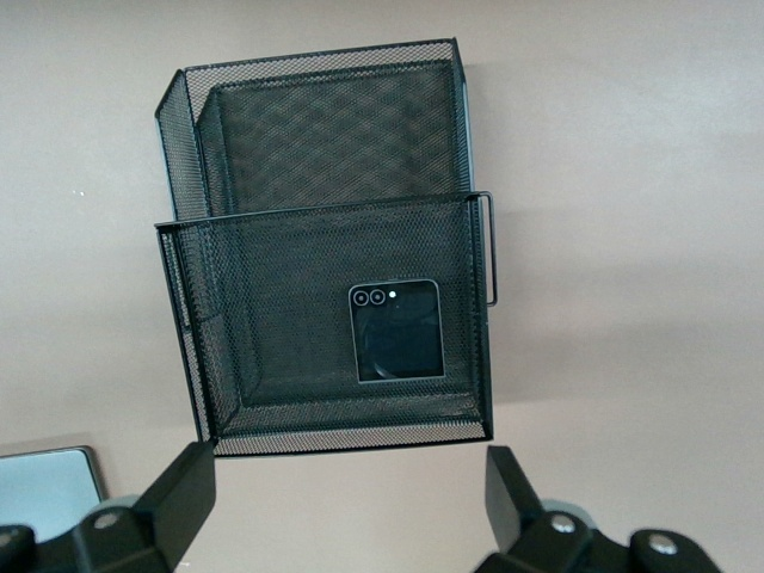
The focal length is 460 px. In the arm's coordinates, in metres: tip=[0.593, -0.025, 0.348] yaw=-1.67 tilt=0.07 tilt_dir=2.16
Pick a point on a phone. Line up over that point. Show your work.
Phone: pixel (394, 313)
Where the gripper would land: (383, 320)
Offset right in the picture ≈ 0.009 m
Offset up in the picture ≈ 0.006 m
Picture right, in the arm's axes = (cos(yaw), sin(yaw)) = (cos(-1.67), sin(-1.67)) = (-0.099, -0.995)
Picture up, in the arm's axes = (-sin(yaw), cos(yaw)) = (0.995, -0.099)
Move = offset right × picture right + offset up × picture up = 0.009 × (-0.099, -0.995) + 0.006 × (0.995, -0.099) = (0.005, -0.010) m
Target = tip + move = (0.593, -0.025) + (0.005, -0.010) = (0.598, -0.035) m
Length of the move = √(0.005² + (-0.010)²) = 0.011 m
Lined up before the move (within 0.02 m)? 0.011 < 0.02, so yes
